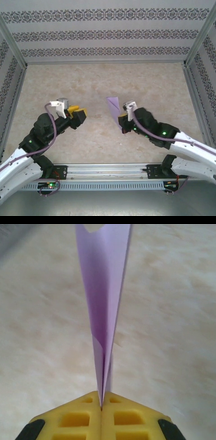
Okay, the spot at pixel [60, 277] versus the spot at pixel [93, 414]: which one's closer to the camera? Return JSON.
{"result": "spot at pixel [93, 414]"}
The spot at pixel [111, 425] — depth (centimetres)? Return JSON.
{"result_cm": 6.2}
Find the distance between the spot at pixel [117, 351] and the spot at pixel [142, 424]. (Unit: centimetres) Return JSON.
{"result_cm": 26.1}
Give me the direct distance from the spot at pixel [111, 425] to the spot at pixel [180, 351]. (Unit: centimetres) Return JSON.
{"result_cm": 26.3}
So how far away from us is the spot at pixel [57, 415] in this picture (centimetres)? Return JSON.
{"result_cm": 6.6}
